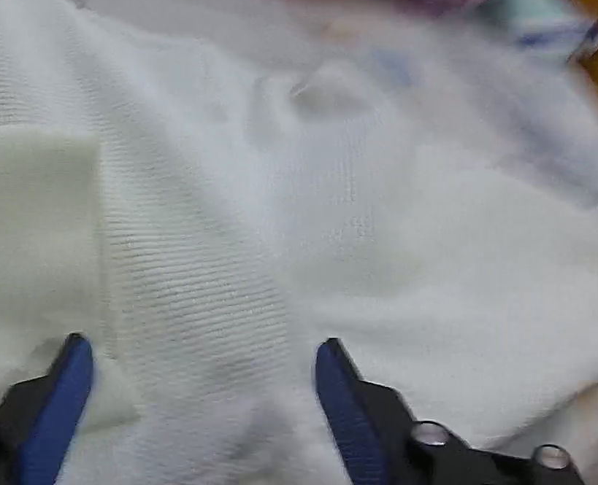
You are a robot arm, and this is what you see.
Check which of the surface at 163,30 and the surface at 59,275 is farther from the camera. the surface at 163,30
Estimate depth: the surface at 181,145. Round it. roughly 0.15 m
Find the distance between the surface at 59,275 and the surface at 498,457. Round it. roughly 0.12 m
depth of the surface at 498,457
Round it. roughly 0.08 m
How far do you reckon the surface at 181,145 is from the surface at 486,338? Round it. roughly 0.17 m
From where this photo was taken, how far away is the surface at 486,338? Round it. roughly 0.21 m
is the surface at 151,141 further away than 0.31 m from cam no
